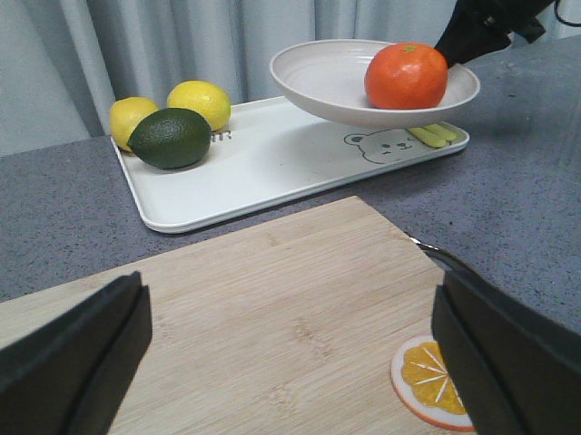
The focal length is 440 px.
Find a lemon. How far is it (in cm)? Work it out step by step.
Position in the image: (202, 97)
Endpoints: (175, 87), (230, 116)
Size in the image = sqrt((230 - 175)**2 + (116 - 87)**2) = 62 px
True size ~ 7.6 cm
Distance from the camera = focal length * true size / size in the image = 440 * 7.6 / 62 = 53.9 cm
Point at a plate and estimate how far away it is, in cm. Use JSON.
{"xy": [320, 74], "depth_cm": 49.7}
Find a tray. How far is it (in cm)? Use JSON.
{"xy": [279, 154], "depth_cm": 51.8}
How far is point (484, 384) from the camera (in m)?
0.086
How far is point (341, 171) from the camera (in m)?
0.475
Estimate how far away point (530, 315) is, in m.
0.078
